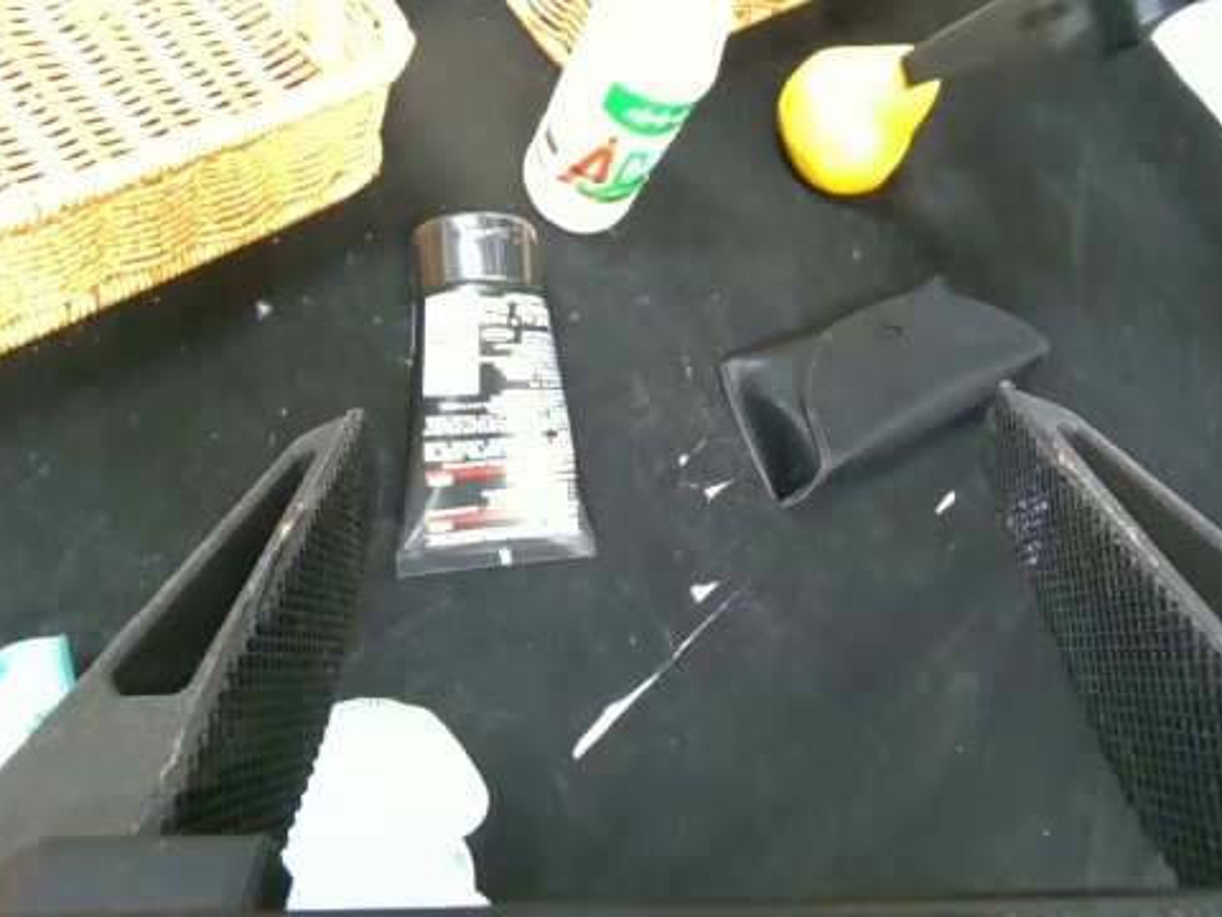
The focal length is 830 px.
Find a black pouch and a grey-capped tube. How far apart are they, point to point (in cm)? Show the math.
Black pouch: pixel (884, 383), depth: about 37.5 cm
Grey-capped tube: pixel (490, 396), depth: about 29.7 cm
Difference in the image plane: about 16.8 cm
Depth difference = 37.5 - 29.7 = 7.8 cm
Straight-line distance = sqrt(difference in the image plane^2 + depth difference^2) = sqrt(16.8^2 + 7.8^2) = 18.5 cm
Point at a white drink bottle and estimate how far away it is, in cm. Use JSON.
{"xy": [625, 115], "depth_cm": 30.8}
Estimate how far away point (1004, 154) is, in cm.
51.8
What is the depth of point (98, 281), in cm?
27.2
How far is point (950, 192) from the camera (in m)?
0.485
